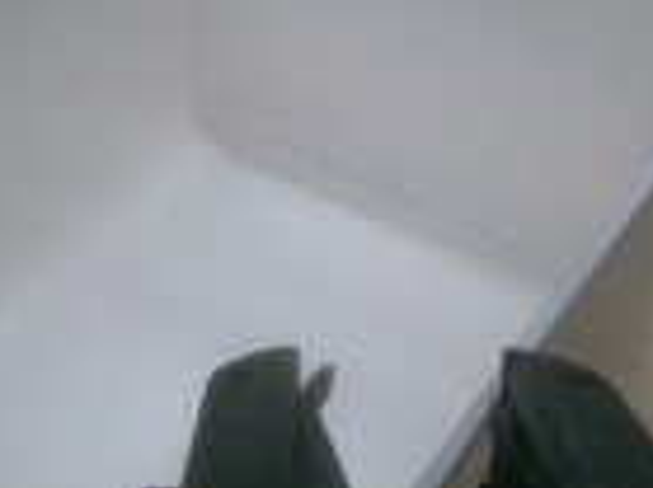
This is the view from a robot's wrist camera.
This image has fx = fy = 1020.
Could you tell me how far apart point (331, 86) and point (105, 382) really are?
11.0cm
Compute the depth of point (481, 312) in camera coordinates.
29.5cm
Please determine how far apart point (481, 312) and point (561, 100) are.
6.2cm
Please estimate how far point (213, 354) lies from point (68, 316).
4.4cm
Is the camera more than 10cm away from point (105, 382)?
yes
